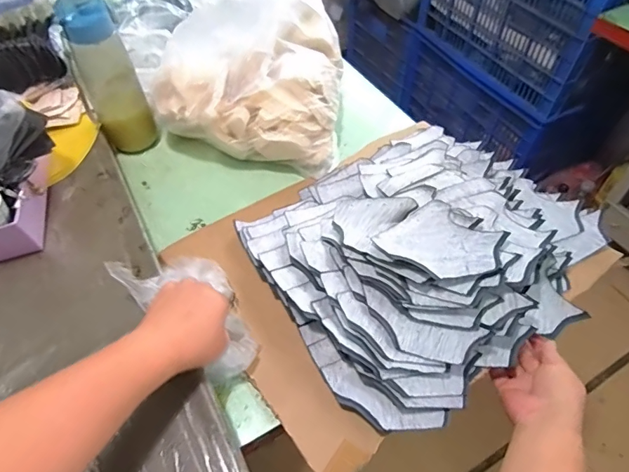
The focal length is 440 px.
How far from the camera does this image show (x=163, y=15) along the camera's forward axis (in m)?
0.822

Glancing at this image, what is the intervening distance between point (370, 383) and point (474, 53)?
4.253 ft

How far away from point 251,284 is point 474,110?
1242mm

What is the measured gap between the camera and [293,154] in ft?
2.197

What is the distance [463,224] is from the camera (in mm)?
515

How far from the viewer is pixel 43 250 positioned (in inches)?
22.25

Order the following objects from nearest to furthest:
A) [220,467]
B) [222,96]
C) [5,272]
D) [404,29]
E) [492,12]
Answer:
[220,467], [5,272], [222,96], [492,12], [404,29]

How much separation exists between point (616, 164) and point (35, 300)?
5.548 ft

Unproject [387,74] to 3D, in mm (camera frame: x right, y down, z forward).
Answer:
(318, -705, 1909)

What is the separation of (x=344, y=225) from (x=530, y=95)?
105.5 cm

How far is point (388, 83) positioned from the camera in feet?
6.286

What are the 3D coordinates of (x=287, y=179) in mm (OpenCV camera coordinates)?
(-43, -91, 699)

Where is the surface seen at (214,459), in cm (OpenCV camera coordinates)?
(-9.2, 20.6, 40.1)

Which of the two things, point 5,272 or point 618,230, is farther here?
point 618,230

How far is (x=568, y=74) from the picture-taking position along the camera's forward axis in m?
1.157

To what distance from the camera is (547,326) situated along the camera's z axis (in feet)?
1.694

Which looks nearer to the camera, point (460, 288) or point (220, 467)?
point (220, 467)

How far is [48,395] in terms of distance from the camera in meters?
0.323

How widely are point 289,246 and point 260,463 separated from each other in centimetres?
64.5

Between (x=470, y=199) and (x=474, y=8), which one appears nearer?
(x=470, y=199)

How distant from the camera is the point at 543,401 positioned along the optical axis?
1.415ft

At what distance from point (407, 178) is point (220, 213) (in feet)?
0.918

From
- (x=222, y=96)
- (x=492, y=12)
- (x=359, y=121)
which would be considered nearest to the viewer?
(x=222, y=96)
